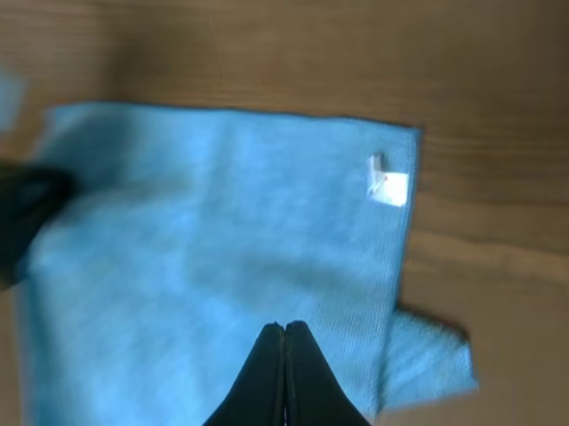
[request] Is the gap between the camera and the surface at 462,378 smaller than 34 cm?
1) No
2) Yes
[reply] 2)
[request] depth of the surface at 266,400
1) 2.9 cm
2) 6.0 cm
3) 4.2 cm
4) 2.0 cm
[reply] 2)
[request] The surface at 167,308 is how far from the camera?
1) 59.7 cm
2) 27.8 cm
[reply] 2)
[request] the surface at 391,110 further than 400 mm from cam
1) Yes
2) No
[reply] 2)
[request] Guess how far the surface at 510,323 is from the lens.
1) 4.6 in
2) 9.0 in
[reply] 2)
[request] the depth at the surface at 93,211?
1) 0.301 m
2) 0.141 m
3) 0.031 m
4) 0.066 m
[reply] 1)
